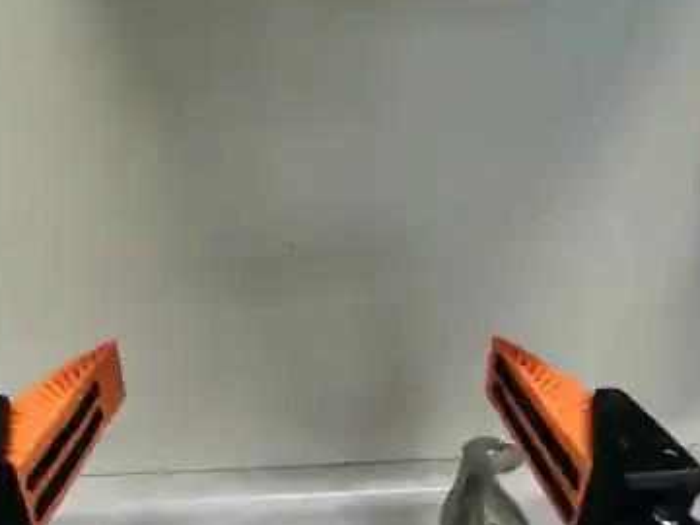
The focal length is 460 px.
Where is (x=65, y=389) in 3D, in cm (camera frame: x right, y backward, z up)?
(-8.9, -13.7, -4.0)

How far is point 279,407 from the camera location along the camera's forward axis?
341 mm

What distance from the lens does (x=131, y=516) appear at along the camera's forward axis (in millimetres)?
348

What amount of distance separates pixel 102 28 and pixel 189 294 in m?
0.15

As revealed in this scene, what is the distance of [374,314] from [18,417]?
8.34 inches

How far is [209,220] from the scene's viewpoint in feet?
0.84

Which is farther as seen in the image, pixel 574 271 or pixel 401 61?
pixel 574 271

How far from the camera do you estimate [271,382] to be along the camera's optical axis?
0.33 metres

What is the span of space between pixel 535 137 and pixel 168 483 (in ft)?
1.17

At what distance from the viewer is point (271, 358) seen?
31.6 centimetres

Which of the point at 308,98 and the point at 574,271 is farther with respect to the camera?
the point at 574,271

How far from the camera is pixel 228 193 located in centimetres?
25.0

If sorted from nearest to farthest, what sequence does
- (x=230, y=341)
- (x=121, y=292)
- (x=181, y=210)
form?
(x=181, y=210), (x=121, y=292), (x=230, y=341)

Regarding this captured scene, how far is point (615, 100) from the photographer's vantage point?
252 mm

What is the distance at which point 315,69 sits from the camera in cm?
22.3

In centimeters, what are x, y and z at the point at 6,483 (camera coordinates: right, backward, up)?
(-8.5, -10.7, -5.5)

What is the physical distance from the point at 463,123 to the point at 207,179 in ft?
0.46

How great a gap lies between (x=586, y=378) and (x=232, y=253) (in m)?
0.27

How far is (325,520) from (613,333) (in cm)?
25.4

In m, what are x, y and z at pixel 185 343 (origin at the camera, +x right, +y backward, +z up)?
(-0.110, -0.301, -0.054)

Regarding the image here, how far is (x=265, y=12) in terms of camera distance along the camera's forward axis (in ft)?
0.68

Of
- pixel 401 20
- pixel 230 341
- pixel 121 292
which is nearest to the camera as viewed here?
pixel 401 20

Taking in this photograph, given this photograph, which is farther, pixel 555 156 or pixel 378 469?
pixel 378 469
